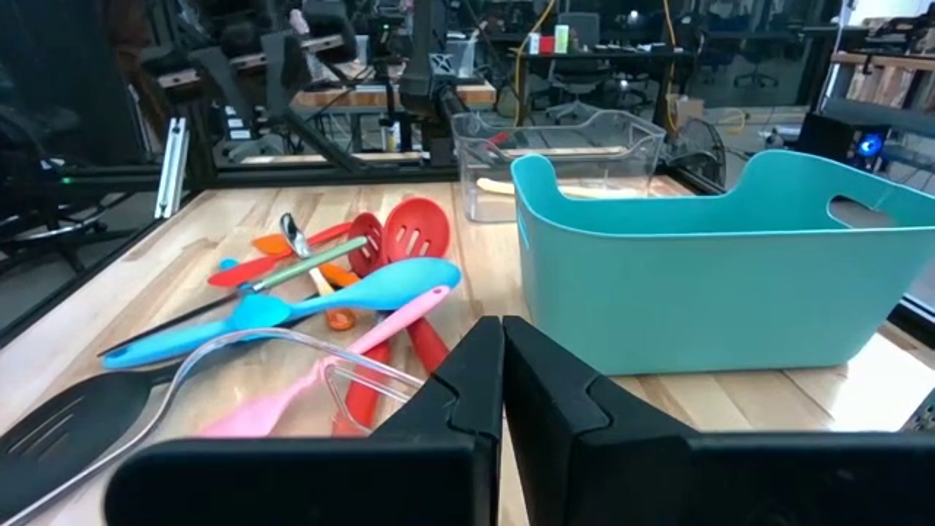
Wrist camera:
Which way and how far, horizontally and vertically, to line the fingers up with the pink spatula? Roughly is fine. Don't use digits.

one hundred forty-two millimetres to the left / one hundred thirty-nine millimetres down

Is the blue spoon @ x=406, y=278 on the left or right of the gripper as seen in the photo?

left

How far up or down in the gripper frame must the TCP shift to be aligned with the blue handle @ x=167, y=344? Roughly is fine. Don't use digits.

one hundred twenty-two millimetres down

